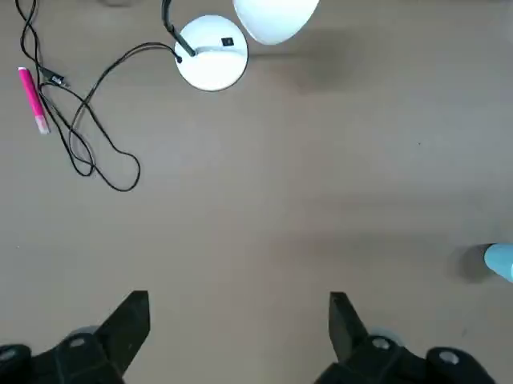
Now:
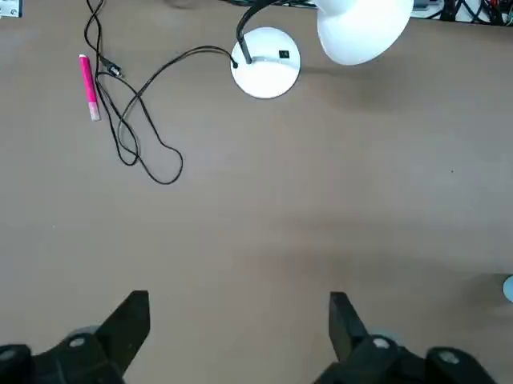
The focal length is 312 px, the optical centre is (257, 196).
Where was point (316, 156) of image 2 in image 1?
[275, 144]
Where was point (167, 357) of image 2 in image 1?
[149, 366]
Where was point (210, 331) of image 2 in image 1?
[189, 335]
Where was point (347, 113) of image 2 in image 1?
[302, 95]
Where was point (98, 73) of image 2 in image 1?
[40, 84]
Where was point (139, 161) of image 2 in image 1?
[95, 170]
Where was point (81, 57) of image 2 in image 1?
[20, 69]
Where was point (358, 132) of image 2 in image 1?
[316, 114]
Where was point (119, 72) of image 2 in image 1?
[61, 81]
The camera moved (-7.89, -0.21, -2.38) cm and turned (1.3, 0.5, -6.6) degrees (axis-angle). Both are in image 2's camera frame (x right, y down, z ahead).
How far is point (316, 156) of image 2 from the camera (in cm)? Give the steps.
Match in image 1: (275, 144)
Lens distortion: small
Without the rotation = (275, 144) rotated by (-1.3, -0.5, 6.6) degrees = (278, 154)
Shift in x = 278 - 316 = -38 px
Pixels from centre = 278 - 257 = 21 px
Depth = (focal length * move right - pixels from centre * move ahead) / shift = (312 * (-7.89) - 21 * (-2.38)) / (-38) = (-2461.68 - (-49.98)) / (-38) = -2411.7 / (-38) = 63.5 cm
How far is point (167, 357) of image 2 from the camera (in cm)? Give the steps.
Match in image 1: (149, 366)
Lens distortion: small
Without the rotation = (149, 366) rotated by (-1.3, -0.5, 6.6) degrees = (125, 362)
Shift in x = 125 - 167 = -42 px
Pixels from centre = 125 - 257 = -132 px
Depth = (focal length * move right - pixels from centre * move ahead) / shift = (312 * (-7.89) - (-132) * (-2.38)) / (-42) = (-2461.68 - 314.16) / (-42) = -2775.84 / (-42) = 66.1 cm
